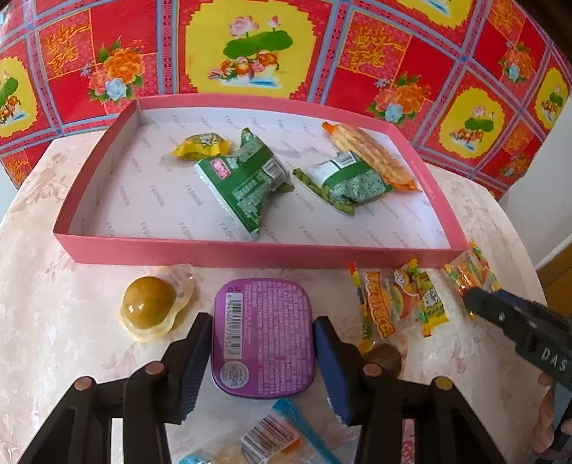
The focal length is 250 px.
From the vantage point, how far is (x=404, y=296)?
0.13 m

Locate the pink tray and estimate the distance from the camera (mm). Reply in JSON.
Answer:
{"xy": [231, 253], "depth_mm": 127}

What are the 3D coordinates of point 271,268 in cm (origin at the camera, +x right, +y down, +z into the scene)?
(-0.9, 2.2, 14.8)

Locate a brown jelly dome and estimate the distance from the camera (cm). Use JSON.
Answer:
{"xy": [149, 306], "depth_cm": 10.6}

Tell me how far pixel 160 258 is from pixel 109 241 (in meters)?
0.03

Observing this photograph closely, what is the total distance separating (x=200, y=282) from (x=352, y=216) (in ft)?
0.40

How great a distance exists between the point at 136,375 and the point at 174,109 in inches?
9.25

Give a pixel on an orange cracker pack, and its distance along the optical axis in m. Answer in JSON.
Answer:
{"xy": [370, 155], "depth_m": 0.216}

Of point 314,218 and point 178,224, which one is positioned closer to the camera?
point 178,224

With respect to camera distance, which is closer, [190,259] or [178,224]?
[190,259]

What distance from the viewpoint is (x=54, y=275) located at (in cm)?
11.1

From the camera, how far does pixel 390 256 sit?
147mm

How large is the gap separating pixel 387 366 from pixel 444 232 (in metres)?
0.13

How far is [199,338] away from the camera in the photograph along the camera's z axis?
9.0 centimetres

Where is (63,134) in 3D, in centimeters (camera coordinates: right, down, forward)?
(-25.4, -12.4, 19.1)

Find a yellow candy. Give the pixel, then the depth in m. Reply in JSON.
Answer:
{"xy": [200, 146], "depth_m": 0.181}

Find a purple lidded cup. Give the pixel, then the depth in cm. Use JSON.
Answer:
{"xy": [263, 337], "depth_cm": 10.2}

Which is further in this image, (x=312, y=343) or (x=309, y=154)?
(x=309, y=154)

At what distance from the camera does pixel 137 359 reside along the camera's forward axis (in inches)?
3.97

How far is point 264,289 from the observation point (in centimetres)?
11.5

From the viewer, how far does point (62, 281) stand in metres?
0.11

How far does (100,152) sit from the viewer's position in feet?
0.48
